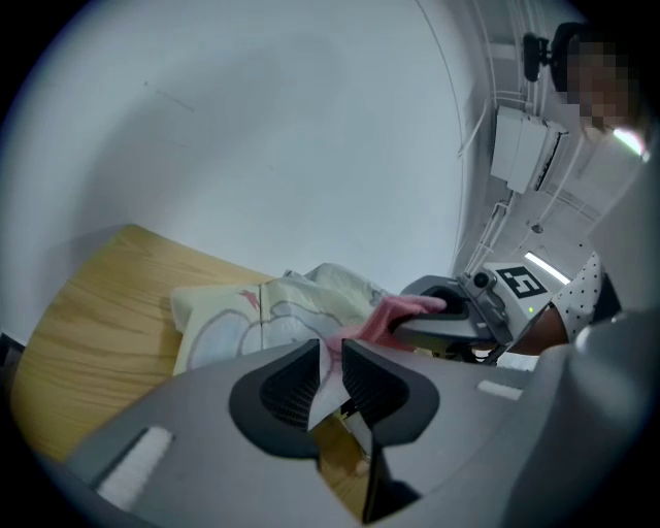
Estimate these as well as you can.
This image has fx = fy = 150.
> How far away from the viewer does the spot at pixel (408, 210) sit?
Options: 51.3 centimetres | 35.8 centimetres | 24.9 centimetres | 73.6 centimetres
73.6 centimetres
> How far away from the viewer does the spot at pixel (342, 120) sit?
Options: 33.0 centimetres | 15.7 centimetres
33.0 centimetres
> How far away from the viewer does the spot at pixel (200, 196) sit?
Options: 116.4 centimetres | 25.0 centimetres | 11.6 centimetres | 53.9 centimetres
25.0 centimetres
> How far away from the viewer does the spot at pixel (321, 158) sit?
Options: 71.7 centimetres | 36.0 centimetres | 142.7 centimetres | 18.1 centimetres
36.0 centimetres
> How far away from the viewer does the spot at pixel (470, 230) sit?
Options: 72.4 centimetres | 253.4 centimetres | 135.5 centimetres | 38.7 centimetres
253.4 centimetres
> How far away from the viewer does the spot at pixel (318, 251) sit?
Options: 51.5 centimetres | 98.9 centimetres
51.5 centimetres
